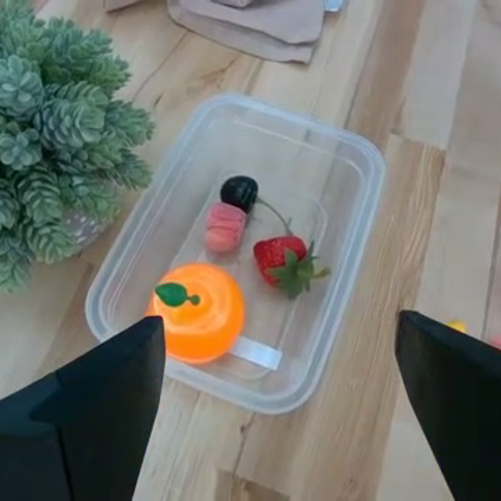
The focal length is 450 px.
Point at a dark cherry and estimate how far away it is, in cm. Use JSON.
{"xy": [240, 187], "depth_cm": 29.0}
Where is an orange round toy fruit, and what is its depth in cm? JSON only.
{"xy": [196, 301], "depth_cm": 23.2}
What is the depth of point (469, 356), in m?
0.08
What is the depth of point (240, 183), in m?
0.29
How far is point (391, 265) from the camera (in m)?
0.30
